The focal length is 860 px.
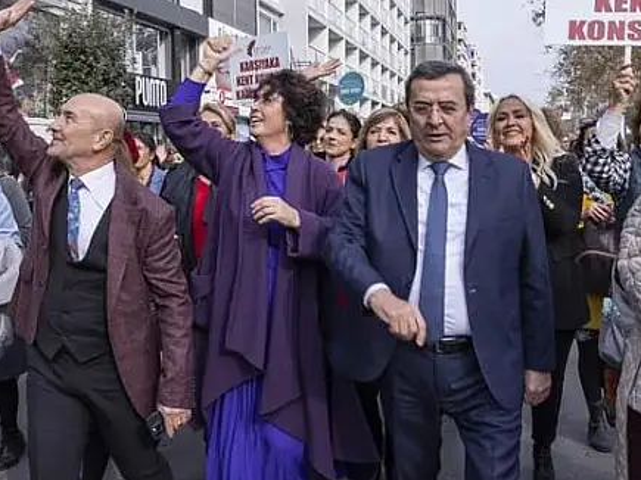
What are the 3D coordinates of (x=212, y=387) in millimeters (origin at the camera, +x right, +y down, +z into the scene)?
(-448, 604, 3582)

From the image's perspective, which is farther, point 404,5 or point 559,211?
point 404,5

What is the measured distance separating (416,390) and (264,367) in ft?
2.65

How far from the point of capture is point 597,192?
4.77 meters

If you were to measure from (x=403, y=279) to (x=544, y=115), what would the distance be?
2465 mm

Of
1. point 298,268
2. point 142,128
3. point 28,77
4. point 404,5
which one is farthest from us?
point 404,5

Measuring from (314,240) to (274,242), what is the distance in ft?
0.64

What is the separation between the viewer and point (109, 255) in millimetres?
3036

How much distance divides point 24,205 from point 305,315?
6.55 feet

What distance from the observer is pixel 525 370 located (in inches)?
118

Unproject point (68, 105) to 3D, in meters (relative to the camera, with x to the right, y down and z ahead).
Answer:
(-0.91, -0.49, 3.04)

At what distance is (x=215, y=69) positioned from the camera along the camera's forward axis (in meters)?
3.69

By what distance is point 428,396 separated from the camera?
294cm

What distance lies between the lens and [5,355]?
4139 mm

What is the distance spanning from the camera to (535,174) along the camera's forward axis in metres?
4.65

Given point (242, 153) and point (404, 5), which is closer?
point (242, 153)

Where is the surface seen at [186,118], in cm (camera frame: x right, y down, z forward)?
(-58, -52, 364)

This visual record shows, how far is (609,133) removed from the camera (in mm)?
4863

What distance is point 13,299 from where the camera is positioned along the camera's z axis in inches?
128

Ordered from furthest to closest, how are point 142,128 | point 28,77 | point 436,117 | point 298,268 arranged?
point 142,128 > point 28,77 > point 298,268 > point 436,117

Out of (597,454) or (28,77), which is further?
(28,77)

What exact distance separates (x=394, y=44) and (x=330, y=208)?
6244 centimetres

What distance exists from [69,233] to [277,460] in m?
1.28
